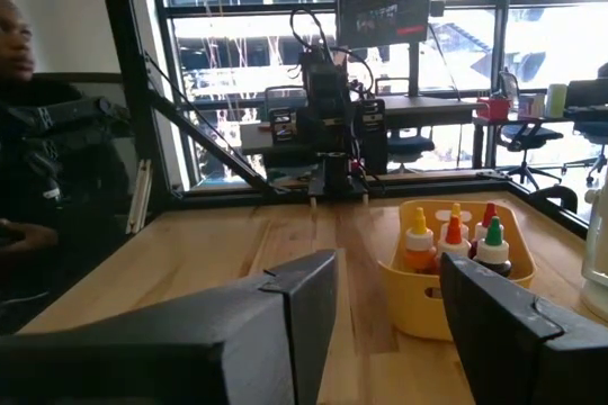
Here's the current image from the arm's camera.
the white cap at (493, 254) from gripper fingertips (inches):
9.5
